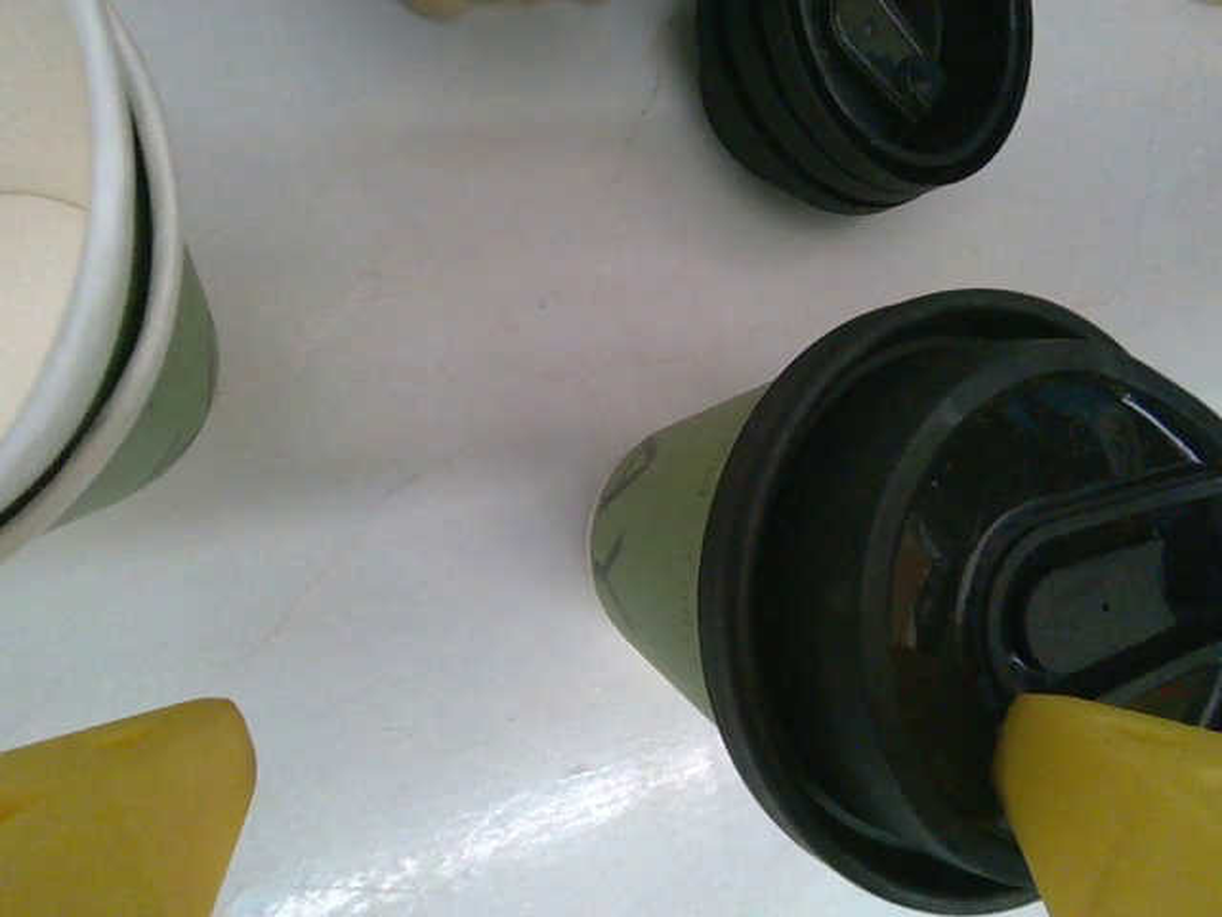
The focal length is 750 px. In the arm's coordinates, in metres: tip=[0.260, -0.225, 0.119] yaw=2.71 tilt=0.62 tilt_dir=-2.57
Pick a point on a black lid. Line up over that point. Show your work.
Black lid: at (965, 516)
Spot straight below the gripper: (479, 621)
Error right in the image ≈ 0.038 m
Error up in the image ≈ 0.026 m
Image right, in the arm's axes = (cos(yaw), sin(yaw)) = (cos(2.71), sin(2.71)) = (-0.908, 0.418)
Image up, in the arm's axes = (-sin(yaw), cos(yaw)) = (-0.418, -0.908)
Move = error right × image right + error up × image up = 0.038 × (-0.908, 0.418) + 0.026 × (-0.418, -0.908) = (-0.045, -0.008) m
New position = tip + move = (0.260, -0.225) + (-0.045, -0.008) = (0.215, -0.233) m
Distance to move = √((-0.045)² + (-0.008)²) = 0.046 m
Lined up before the move (within 0.02 m)? 0.046 ≥ 0.02, so no
